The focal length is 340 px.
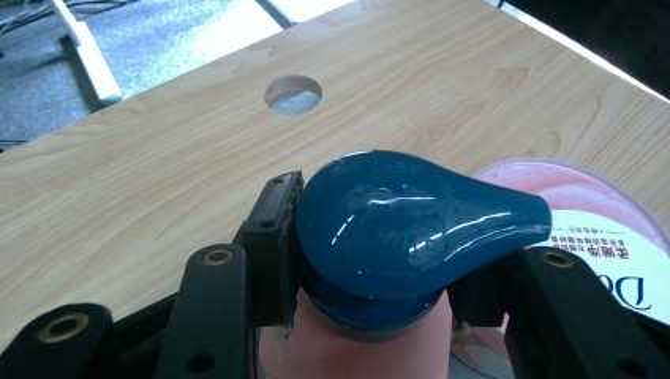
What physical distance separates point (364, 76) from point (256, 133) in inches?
4.38

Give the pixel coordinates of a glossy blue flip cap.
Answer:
(395, 226)

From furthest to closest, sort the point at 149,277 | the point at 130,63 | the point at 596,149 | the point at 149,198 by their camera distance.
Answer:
the point at 130,63 → the point at 596,149 → the point at 149,198 → the point at 149,277

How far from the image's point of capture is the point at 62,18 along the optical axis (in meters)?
1.191

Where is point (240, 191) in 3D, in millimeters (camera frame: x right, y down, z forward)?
(-67, 1, 246)

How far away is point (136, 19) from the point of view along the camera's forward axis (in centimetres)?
141.1

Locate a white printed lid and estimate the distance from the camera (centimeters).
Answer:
(590,209), 15.4 centimeters

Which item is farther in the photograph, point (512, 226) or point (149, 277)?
point (149, 277)

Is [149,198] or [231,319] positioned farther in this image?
[149,198]

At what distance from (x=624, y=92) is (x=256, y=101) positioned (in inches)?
12.65

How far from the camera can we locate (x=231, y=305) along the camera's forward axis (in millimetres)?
58

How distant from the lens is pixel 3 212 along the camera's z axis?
0.238 meters

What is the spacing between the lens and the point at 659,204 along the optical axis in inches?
9.36

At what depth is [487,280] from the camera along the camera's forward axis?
80 millimetres

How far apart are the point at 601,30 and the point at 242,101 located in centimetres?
115.5

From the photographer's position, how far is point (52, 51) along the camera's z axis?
130.6 cm

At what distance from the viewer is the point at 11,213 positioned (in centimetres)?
23.8

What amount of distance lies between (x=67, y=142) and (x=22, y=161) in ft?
0.105

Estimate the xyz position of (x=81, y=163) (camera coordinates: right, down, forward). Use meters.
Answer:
(-0.194, -0.020, 0.261)
